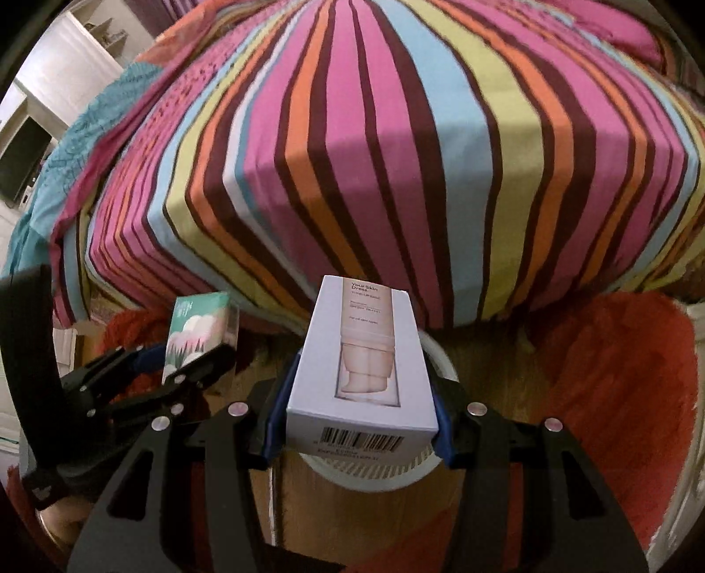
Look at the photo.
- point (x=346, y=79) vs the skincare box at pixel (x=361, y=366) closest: The skincare box at pixel (x=361, y=366).
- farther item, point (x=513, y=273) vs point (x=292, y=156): Point (x=513, y=273).
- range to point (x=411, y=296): 29 cm.
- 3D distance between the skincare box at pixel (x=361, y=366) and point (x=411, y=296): 20 cm.
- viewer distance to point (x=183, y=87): 34 cm.
